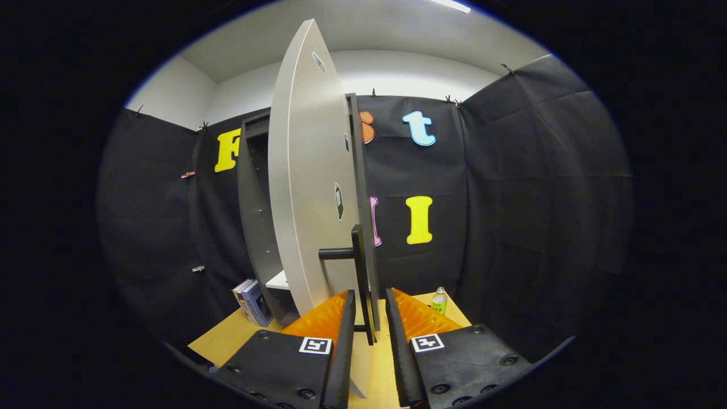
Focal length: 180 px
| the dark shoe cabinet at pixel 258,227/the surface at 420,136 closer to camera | the dark shoe cabinet at pixel 258,227 |
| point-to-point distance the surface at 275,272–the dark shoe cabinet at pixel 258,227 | 8.0 in |
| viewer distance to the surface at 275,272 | 22.5 in |
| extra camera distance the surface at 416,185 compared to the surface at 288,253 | 33.6 in |
